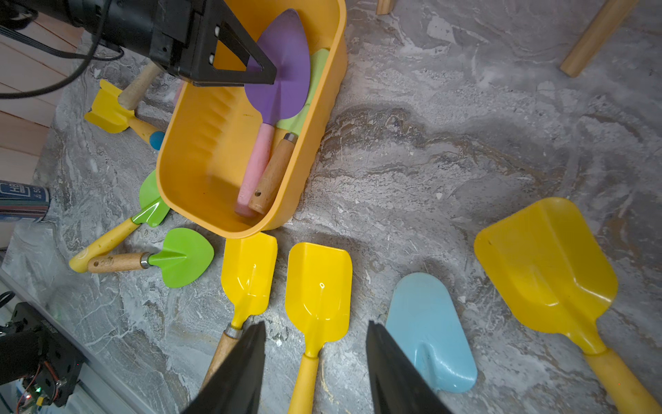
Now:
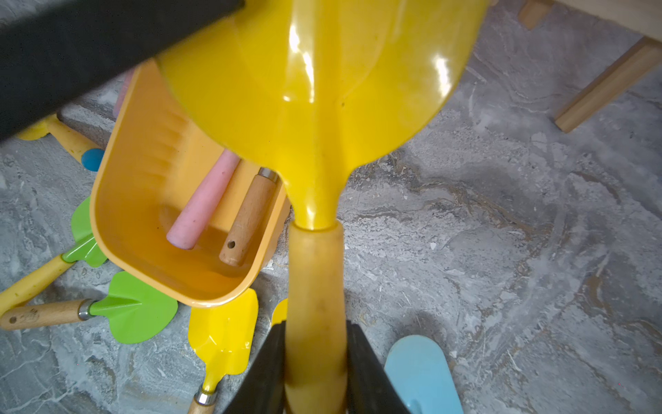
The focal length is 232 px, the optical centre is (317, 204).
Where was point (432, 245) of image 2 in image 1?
[438, 195]
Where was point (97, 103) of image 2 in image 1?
[162, 101]
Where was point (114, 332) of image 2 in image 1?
[165, 280]
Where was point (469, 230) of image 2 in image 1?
[475, 179]
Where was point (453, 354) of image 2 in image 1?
[462, 299]
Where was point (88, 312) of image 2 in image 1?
[147, 261]
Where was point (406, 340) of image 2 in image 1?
[410, 277]
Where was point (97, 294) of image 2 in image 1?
[154, 249]
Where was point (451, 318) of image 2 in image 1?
[459, 263]
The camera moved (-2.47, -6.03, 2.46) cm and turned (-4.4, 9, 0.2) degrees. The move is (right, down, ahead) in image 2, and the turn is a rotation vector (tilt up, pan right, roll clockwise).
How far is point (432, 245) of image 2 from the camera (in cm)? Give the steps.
In image 1: (438, 195)
Lens distortion: small
With the camera's turn undone = (438, 195) rotated by (4.4, -9, -0.2) degrees = (395, 178)
Disparity in y = 178 - 245 = -67 px
Pixels from centre = 178 - 204 = -26 px
Depth = (focal length × move down - pixels from centre × move ahead) / disparity = (232 × (-6.03) - (-26) × 2.46) / (-67) = (-1398.96 - (-63.96)) / (-67) = -1335 / (-67) = 19.9 cm
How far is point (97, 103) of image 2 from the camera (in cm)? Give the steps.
In image 1: (162, 101)
Lens distortion: small, but non-square pixels can throw off triangulation
Depth ≈ 29.2 cm
